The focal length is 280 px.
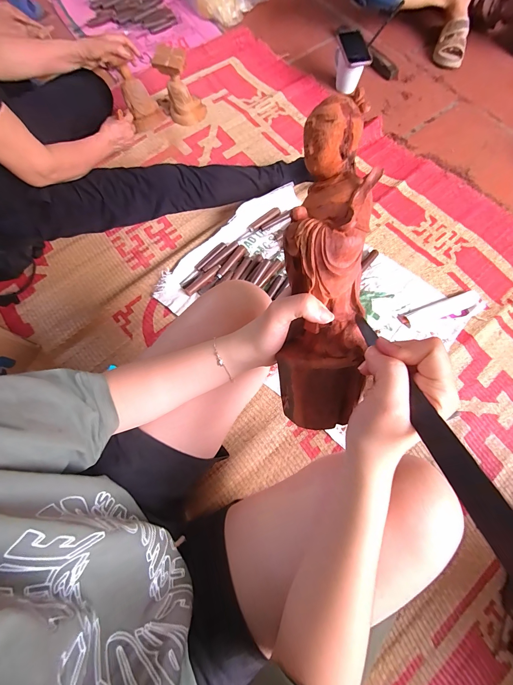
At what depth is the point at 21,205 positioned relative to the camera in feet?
2.14

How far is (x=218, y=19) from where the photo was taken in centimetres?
108.8

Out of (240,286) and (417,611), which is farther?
(417,611)

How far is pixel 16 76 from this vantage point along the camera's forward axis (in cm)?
70.5

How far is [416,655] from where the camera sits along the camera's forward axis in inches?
20.29

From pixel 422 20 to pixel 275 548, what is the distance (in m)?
1.74

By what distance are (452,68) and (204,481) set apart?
1538 mm

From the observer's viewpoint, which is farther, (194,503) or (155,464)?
(194,503)

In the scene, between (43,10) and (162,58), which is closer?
(162,58)

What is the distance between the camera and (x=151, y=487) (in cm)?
37.9

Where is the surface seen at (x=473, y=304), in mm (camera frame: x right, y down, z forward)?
(544, -95, 709)

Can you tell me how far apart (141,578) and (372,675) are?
52.7 centimetres

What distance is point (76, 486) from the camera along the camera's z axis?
0.28 metres

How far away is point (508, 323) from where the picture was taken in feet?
2.29

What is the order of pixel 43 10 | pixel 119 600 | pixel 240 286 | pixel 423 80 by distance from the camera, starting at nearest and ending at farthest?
pixel 119 600, pixel 240 286, pixel 423 80, pixel 43 10

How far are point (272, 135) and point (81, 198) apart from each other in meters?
0.63

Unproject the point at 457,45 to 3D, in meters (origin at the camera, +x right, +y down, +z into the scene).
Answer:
(0.691, -1.017, 0.972)

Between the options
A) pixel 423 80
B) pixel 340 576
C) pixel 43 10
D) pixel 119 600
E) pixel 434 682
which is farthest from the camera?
pixel 43 10

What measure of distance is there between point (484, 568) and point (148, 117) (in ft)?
4.53

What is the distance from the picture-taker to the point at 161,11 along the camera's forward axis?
1.08 metres

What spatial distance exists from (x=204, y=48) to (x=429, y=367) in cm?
141.5

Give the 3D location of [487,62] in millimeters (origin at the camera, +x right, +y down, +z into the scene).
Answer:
(828, -1002, 1014)

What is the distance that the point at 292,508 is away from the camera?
1.029ft
